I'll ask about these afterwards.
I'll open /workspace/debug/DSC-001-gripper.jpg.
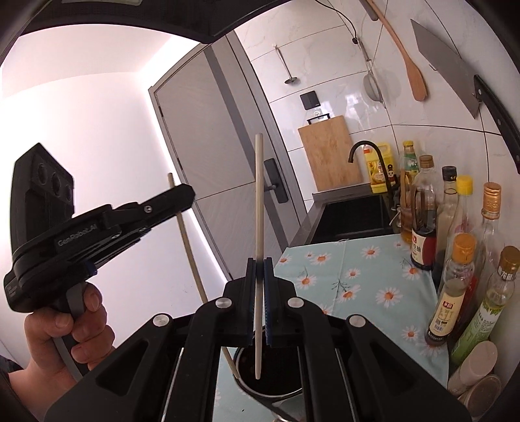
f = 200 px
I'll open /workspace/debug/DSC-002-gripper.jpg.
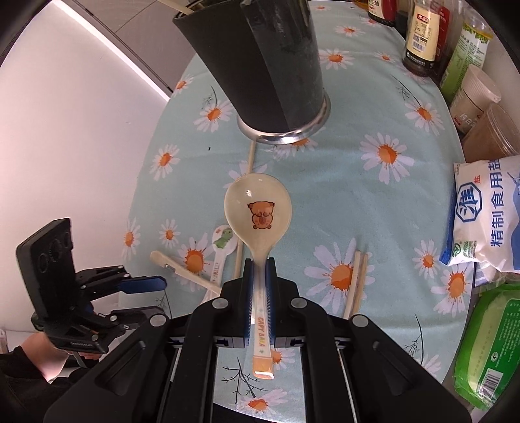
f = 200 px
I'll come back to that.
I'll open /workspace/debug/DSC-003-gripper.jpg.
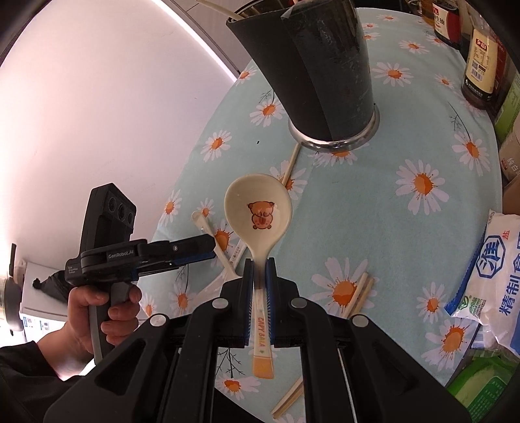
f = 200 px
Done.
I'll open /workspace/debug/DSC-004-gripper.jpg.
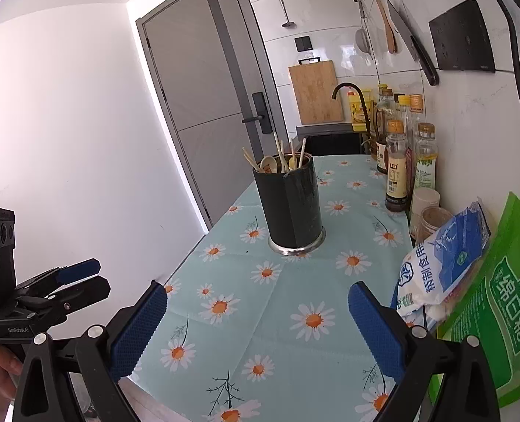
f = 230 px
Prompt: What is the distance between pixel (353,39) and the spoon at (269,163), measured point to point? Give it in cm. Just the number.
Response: 108.0

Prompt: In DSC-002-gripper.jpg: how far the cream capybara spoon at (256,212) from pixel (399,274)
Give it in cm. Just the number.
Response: 14.6

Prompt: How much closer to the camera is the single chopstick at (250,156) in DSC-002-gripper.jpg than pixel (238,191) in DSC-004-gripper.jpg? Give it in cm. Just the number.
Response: 156.4

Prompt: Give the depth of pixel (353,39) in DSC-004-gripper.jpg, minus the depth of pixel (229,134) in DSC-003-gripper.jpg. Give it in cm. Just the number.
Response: 58.8

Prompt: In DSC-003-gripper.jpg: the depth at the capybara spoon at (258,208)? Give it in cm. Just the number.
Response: 12.0

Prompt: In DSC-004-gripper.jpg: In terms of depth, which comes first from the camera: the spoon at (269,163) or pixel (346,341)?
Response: pixel (346,341)

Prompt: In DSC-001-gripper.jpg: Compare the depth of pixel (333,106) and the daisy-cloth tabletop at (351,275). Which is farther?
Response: pixel (333,106)

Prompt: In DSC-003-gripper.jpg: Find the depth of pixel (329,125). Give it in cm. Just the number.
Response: 17.6

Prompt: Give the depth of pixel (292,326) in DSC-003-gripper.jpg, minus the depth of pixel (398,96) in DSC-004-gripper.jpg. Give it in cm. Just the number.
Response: -36.7

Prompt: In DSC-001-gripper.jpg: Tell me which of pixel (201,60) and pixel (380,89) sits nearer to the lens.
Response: pixel (380,89)

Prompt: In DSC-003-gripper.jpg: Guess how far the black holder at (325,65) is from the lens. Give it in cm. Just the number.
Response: 11.1

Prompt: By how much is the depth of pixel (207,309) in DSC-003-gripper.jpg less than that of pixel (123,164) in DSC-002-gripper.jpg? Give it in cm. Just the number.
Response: 113.0

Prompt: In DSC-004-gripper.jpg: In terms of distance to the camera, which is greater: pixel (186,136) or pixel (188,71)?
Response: pixel (186,136)

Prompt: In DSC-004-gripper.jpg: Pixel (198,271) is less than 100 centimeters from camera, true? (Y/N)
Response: Y

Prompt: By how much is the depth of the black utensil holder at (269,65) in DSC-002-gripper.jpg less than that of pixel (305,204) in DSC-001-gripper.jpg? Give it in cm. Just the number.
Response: 106.7

